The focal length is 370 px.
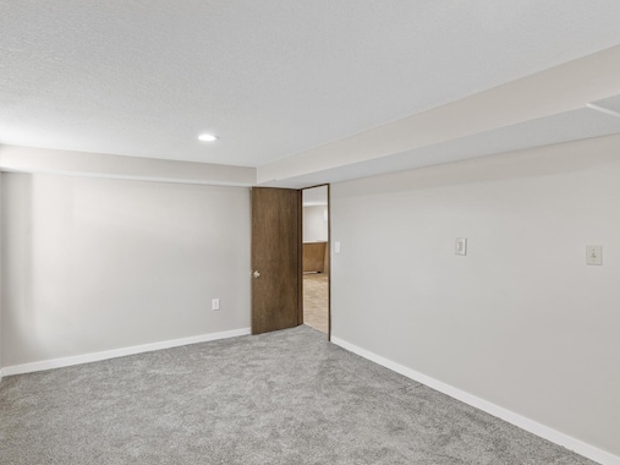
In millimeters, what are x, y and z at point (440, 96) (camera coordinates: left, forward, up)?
(-742, 2206, 784)

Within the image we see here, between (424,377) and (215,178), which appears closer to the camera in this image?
(424,377)

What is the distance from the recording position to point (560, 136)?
2.31 meters

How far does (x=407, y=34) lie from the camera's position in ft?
4.91

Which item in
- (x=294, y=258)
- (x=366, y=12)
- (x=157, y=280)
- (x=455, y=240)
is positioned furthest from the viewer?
(x=294, y=258)

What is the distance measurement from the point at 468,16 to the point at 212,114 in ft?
5.17

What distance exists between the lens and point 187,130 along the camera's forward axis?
275cm

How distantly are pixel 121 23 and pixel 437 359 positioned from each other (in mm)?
3243

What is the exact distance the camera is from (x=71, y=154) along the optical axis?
331 cm

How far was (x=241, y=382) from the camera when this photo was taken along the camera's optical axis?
3.27 m

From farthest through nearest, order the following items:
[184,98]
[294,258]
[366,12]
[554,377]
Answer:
[294,258]
[554,377]
[184,98]
[366,12]

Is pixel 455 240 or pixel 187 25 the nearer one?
pixel 187 25

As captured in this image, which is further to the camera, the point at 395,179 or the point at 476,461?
the point at 395,179

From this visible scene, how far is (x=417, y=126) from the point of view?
2.54 metres

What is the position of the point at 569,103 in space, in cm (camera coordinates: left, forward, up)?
(-119, 183, 60)

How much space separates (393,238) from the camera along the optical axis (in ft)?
12.2

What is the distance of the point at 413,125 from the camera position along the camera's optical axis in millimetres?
2562

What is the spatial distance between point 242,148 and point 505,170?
2142 millimetres

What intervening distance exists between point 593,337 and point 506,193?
103 centimetres

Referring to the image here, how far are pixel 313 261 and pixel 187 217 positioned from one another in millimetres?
6531

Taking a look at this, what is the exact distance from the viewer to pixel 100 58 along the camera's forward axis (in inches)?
61.6

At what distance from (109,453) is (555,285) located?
3.01 metres

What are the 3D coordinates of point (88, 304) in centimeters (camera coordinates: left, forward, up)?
(232, 368, -75)
